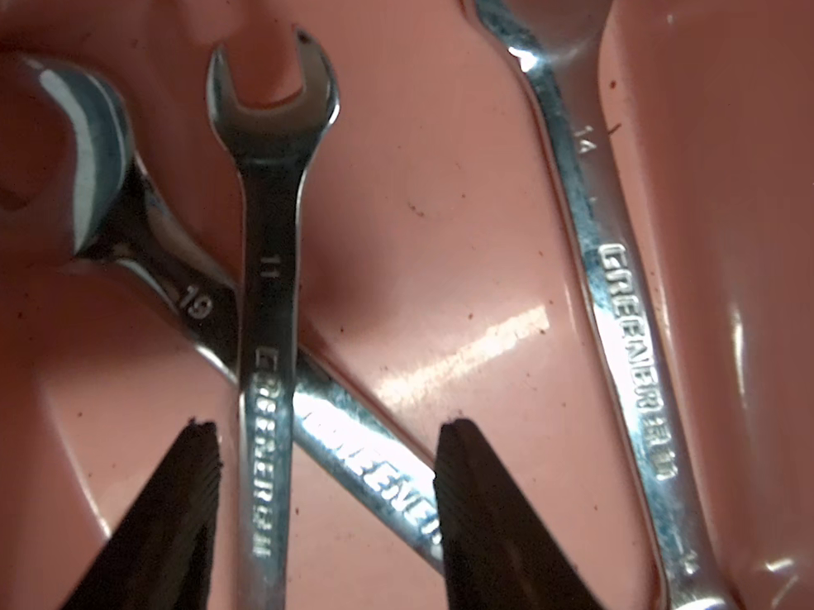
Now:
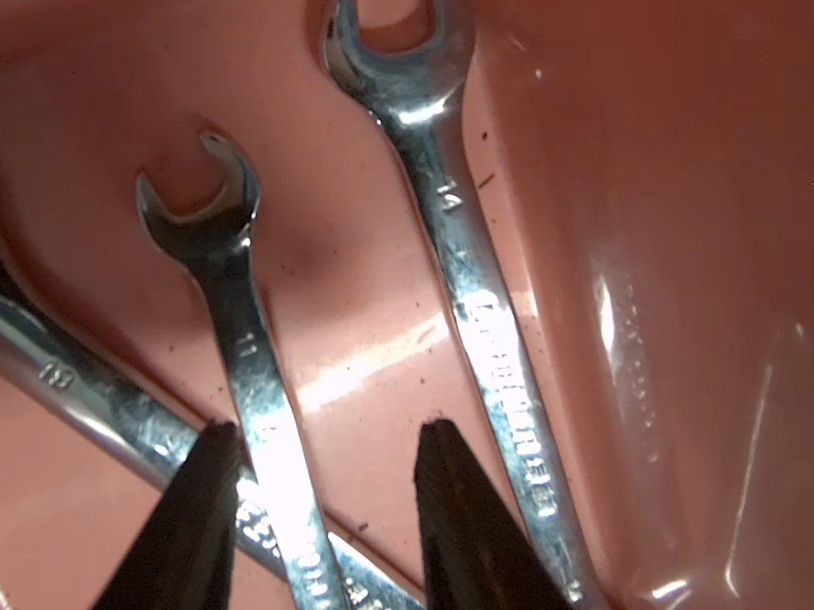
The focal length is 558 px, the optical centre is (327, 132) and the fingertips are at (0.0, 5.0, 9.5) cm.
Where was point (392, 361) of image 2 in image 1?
[514, 310]
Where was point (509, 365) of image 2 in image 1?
[632, 318]
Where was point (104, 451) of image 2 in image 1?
[226, 385]
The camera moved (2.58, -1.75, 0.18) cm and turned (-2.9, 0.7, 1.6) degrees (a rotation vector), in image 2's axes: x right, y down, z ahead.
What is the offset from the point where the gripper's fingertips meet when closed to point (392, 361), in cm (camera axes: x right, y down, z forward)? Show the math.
Match in image 1: (514, 310)
Lens distortion: small
Without the rotation = (514, 310) rotated by (2.9, -0.7, -1.6) degrees = (508, 274)
Parallax in x = 508 - 392 = 116 px
Pixels from centre = 508 - 327 = 181 px
Depth = (focal length * move right - pixels from centre * move ahead) / parallax = (558 * 2.58 - 181 * 0.18) / 116 = (1439.64 - 32.58) / 116 = 1407.06 / 116 = 12.1 cm
Right of the camera ≈ 1.4 cm
Down from the camera ≈ 4.7 cm
Offset = (right, down, depth) - fingertips = (1.4, 4.7, 12.1) - (0.0, 5.0, 9.5) = (1.4, -0.3, 2.6) cm
Between the fingers? no
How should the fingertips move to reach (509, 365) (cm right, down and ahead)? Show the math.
Match in image 1: (632, 318)
Lens distortion: small
Without the rotation = (632, 318) rotated by (2.9, -0.7, -1.6) degrees = (623, 278)
Parallax in x = 623 - 509 = 114 px
Pixels from centre = 623 - 327 = 296 px
Depth = (focal length * move right - pixels from centre * move ahead) / parallax = (558 * 2.58 - 296 * 0.18) / 114 = (1439.64 - 53.28) / 114 = 1386.36 / 114 = 12.2 cm
Right of the camera ≈ 4.0 cm
Down from the camera ≈ 4.8 cm
Offset = (right, down, depth) - fingertips = (4.0, 4.8, 12.2) - (0.0, 5.0, 9.5) = (4.0, -0.2, 2.7) cm
Between the fingers? no
